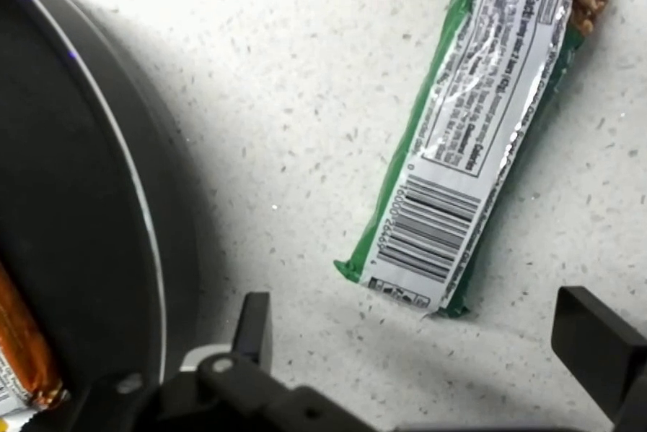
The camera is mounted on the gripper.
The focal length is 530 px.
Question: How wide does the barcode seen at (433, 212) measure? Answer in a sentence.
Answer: Measured across, the barcode seen at (433, 212) comes to 2.6 centimeters.

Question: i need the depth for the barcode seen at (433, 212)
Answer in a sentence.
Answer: The distance from the camera to the barcode seen at (433, 212) is 17.5 centimeters.

